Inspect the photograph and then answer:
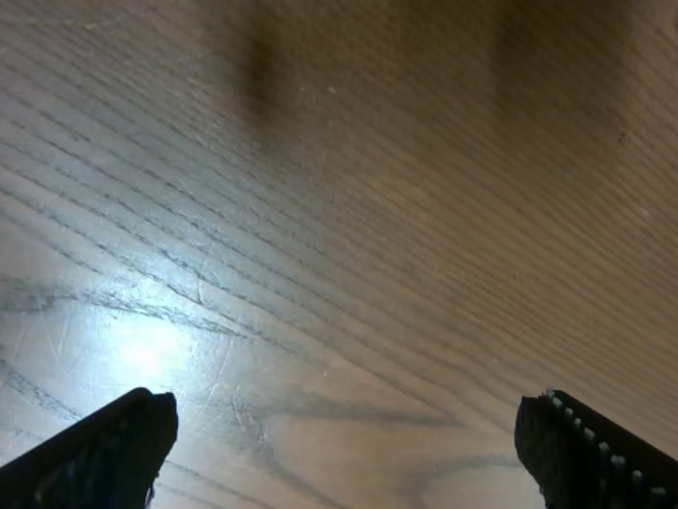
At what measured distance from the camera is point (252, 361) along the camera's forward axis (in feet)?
0.626

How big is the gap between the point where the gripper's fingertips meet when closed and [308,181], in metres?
0.093

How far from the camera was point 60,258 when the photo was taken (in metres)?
0.162

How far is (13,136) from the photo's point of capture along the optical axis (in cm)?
14.5

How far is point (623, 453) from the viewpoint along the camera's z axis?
67mm

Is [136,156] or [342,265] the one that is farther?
[342,265]

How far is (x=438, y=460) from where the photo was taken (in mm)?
232

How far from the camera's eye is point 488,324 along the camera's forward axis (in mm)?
204

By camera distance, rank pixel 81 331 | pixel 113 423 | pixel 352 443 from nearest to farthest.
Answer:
pixel 113 423
pixel 81 331
pixel 352 443

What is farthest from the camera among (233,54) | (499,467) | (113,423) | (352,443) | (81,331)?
(499,467)

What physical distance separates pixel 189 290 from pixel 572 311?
16.8 centimetres

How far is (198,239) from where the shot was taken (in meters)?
0.167

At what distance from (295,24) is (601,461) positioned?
0.461 ft

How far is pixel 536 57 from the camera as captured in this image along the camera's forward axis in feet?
0.530

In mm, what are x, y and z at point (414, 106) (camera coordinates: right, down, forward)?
(27, -52, 161)

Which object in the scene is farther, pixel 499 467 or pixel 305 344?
pixel 499 467

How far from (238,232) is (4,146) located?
77mm

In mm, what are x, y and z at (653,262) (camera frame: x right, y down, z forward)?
(144, 4, 206)

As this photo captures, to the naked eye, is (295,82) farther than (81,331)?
No

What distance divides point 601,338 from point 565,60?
132mm

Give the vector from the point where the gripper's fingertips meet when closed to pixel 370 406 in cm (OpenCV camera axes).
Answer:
(1.3, 3.6, 11.6)

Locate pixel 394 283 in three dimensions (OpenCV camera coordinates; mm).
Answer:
(23, 12, 188)

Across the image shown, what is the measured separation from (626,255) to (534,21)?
0.364 feet

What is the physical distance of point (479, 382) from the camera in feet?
0.709

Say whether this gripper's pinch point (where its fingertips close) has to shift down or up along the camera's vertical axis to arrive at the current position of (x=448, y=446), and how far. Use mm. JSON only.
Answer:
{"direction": "down", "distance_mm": 62}

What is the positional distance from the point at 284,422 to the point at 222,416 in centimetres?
2.7

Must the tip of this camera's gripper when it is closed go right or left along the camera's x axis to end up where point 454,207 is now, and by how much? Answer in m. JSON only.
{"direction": "right", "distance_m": 0.044}
